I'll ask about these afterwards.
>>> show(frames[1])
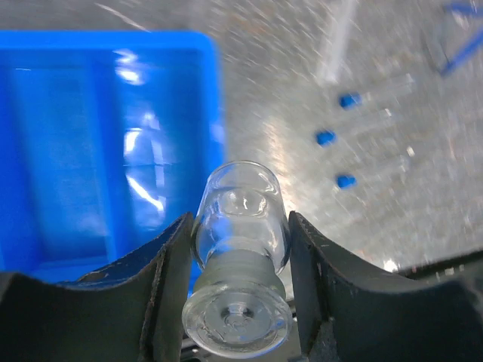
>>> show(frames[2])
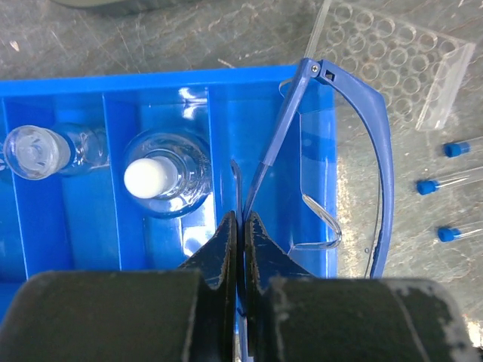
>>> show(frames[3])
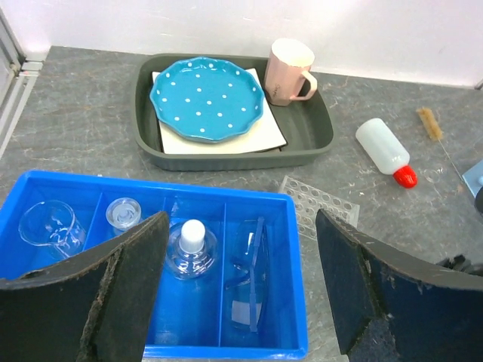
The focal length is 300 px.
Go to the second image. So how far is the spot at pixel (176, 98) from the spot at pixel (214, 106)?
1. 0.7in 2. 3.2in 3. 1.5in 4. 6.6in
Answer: 3
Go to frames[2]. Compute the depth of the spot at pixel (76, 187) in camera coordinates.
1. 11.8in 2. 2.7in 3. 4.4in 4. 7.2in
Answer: 1
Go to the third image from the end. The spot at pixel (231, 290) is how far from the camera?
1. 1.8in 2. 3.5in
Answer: 2
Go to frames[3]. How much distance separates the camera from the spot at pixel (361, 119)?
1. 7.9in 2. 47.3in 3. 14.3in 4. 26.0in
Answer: 4
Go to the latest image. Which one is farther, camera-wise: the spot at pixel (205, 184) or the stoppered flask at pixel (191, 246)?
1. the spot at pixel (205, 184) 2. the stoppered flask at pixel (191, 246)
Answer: 1
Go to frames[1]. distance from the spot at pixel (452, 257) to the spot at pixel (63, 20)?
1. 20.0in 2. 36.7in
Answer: 1
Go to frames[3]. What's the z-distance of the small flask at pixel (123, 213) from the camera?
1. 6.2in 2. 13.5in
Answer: 2
